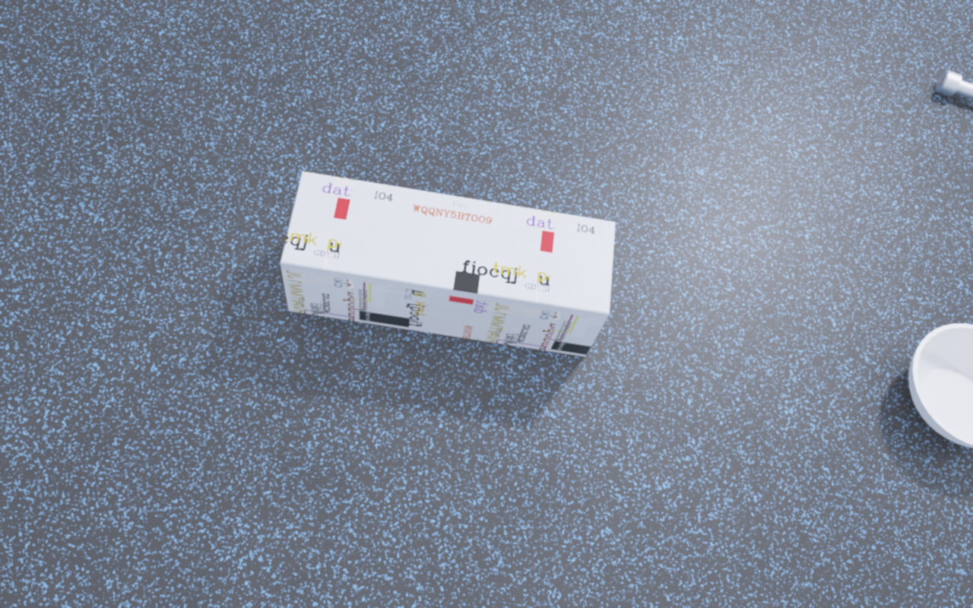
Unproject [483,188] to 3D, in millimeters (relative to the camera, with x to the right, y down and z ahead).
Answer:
(-2, -84, 682)

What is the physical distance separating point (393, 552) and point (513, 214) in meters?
0.220

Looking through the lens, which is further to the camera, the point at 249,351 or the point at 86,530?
the point at 249,351

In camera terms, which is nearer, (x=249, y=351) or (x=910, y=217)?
(x=249, y=351)

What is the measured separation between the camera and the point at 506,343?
0.629 meters

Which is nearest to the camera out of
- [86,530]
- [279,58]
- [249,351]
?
[86,530]

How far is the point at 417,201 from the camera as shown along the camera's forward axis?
58.9 cm

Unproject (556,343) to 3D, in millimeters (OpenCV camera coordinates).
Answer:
(46, 26, 621)

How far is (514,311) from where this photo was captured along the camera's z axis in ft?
1.914

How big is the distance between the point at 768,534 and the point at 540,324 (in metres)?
0.197

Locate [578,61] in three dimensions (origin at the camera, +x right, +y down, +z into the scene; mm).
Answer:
(72, -190, 741)

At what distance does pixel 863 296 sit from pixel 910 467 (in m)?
0.126

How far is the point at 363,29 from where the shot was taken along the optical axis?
730mm

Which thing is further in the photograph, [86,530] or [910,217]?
[910,217]

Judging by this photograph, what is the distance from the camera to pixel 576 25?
2.483 feet

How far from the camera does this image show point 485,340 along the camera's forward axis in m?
0.630

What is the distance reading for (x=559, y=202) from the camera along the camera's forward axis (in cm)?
68.4

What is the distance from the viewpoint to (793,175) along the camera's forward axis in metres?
0.719

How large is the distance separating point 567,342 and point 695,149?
205 mm

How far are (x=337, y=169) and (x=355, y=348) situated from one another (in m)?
0.138

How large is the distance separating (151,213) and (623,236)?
329 mm

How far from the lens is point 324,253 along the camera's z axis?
0.566 m

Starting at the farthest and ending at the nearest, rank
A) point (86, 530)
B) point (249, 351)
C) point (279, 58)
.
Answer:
point (279, 58)
point (249, 351)
point (86, 530)
